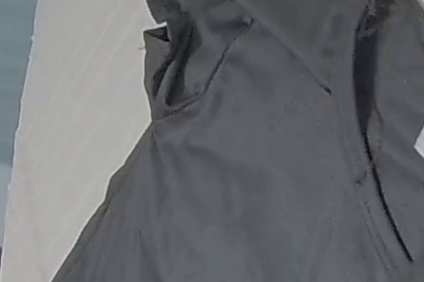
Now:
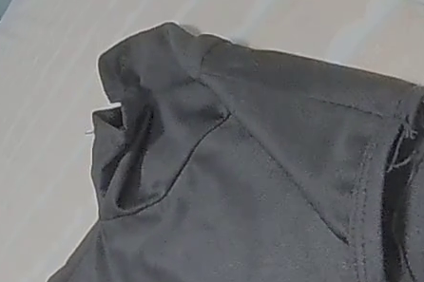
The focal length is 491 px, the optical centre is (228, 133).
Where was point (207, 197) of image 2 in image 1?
[237, 86]
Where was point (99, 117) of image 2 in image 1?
[148, 34]
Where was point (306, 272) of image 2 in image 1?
[307, 125]
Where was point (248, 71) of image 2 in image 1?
out of view
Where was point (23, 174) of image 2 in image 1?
[81, 104]
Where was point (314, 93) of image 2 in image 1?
out of view
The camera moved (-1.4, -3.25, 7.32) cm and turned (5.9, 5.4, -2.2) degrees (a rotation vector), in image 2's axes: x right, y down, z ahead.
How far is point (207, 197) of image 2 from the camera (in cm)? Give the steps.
In image 1: (237, 86)
Lens distortion: small
Without the rotation = (237, 86) rotated by (-5.9, -5.4, 2.2) degrees = (192, 136)
Parallax in y = 136 - 197 = -61 px
Pixels from centre = 136 - 133 = 3 px
Depth = (focal length * move down - pixels from centre * move ahead) / parallax = (491 * (-3.25) - 3 * 7.32) / (-61) = (-1595.75 - 21.96) / (-61) = -1617.71 / (-61) = 26.5 cm
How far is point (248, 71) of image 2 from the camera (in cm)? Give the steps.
In image 1: out of view, so can't triangulate
Estimated depth ≈ 24.3 cm
